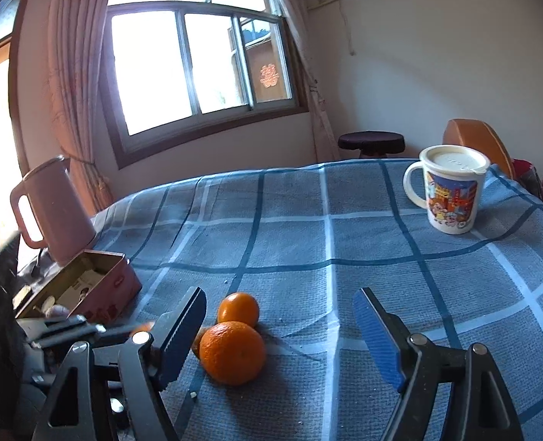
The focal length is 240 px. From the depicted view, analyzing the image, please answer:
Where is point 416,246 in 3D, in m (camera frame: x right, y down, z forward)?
(0.172, 0.030, 0.239)

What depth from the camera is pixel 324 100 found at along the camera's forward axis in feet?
7.430

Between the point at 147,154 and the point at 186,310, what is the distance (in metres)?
1.305

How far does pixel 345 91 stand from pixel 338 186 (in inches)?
89.87

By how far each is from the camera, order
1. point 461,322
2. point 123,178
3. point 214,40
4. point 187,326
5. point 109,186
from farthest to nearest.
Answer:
point 214,40
point 123,178
point 109,186
point 461,322
point 187,326

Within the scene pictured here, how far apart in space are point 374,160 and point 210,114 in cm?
140.5

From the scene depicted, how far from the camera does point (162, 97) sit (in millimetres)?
1209

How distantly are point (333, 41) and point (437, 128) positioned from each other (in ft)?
4.495

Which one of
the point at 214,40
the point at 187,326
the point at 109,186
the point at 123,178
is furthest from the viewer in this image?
the point at 214,40

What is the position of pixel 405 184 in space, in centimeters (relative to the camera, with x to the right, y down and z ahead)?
(19.1, -5.2, 29.4)

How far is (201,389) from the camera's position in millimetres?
139

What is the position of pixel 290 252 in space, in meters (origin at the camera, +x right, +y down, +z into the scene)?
(0.022, 0.038, 0.279)

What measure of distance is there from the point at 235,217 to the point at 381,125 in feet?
7.431

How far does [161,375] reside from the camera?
58 mm

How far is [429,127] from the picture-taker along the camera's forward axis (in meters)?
1.729

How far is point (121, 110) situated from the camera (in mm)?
980

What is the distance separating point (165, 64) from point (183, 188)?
1.284 meters

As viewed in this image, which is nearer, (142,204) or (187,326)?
(187,326)

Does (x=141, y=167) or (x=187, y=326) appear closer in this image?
(x=187, y=326)

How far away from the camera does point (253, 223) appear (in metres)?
0.350

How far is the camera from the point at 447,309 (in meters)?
0.152

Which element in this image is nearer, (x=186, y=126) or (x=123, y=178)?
(x=123, y=178)

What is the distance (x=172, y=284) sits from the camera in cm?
25.7
